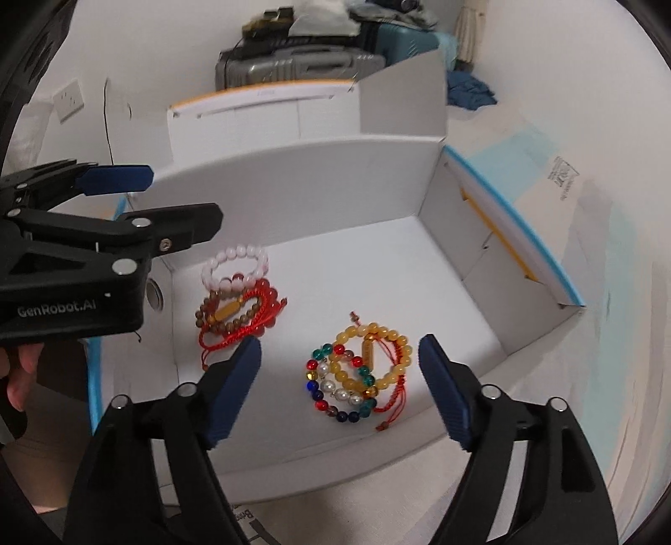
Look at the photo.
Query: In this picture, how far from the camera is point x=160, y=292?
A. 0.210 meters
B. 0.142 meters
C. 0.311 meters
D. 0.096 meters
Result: A
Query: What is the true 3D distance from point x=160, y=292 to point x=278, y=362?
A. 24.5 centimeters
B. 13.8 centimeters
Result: B
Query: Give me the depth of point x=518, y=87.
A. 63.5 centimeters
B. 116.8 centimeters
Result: A
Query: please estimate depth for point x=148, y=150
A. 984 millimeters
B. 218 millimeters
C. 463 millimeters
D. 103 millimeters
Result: B
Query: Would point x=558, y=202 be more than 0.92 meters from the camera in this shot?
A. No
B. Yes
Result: A
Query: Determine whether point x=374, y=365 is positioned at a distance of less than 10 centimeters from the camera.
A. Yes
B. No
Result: B
